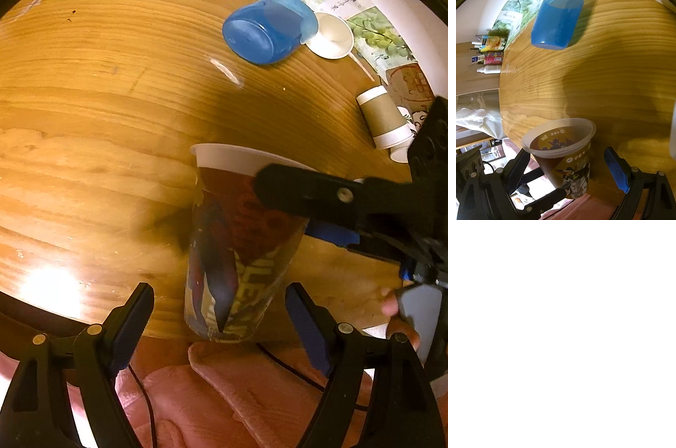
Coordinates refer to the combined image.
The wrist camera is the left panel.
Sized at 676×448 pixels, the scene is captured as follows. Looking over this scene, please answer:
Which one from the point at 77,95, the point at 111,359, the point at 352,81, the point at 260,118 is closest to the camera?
the point at 111,359

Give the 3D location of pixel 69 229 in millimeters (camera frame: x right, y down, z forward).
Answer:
(-103, 3, 114)

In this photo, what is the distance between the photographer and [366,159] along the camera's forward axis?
0.219 m

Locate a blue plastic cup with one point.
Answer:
(269, 31)

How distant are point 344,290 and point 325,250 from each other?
73mm

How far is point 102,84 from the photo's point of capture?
0.111 metres

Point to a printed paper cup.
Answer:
(237, 248)

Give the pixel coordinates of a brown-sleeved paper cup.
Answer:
(384,117)

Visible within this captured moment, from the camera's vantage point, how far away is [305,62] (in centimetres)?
17.4

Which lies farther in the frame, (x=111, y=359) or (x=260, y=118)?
(x=260, y=118)

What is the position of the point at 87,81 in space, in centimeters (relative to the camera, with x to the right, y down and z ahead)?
(-10.0, -10.8, 10.6)

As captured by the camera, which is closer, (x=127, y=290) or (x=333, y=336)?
(x=333, y=336)

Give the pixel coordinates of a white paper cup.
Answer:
(334, 34)

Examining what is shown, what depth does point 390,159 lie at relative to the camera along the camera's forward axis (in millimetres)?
250

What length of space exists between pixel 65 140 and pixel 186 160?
9.1 centimetres

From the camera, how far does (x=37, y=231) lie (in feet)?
0.342

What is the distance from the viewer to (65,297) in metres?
0.115

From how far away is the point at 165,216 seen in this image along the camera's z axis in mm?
139

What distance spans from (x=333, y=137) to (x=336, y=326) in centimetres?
19.6

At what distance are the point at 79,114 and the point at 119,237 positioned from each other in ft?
0.310

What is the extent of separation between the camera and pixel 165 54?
0.125 meters
